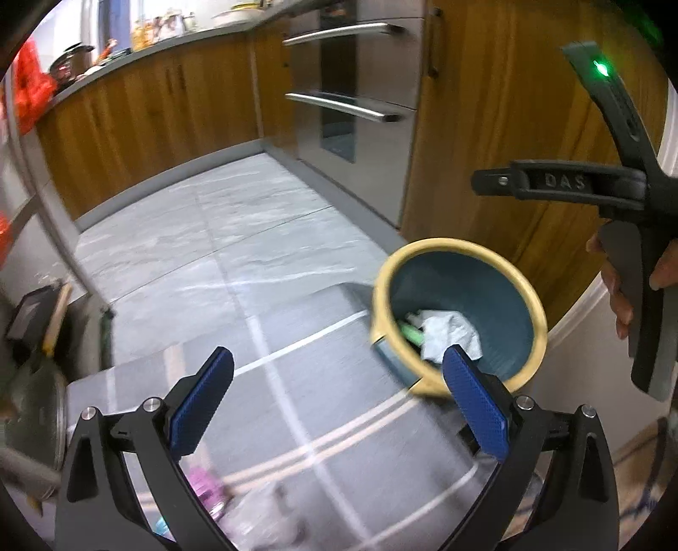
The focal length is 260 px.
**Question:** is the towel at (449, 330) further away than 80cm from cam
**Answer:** no

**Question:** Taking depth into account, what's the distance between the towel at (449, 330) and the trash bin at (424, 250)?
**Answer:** About 15.9cm apart.

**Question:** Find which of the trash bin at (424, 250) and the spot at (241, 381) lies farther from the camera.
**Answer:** The trash bin at (424, 250) is further away.

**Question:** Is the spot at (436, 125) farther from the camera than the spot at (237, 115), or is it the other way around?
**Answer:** The spot at (237, 115), it's more distant.

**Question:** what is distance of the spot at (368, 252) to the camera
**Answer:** It's 77.9cm away.

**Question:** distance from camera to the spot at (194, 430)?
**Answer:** About 6.7cm from the camera.

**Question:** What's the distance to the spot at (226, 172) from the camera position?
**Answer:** Depth: 121.3cm.

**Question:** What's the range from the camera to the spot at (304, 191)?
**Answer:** That's 103.3cm.

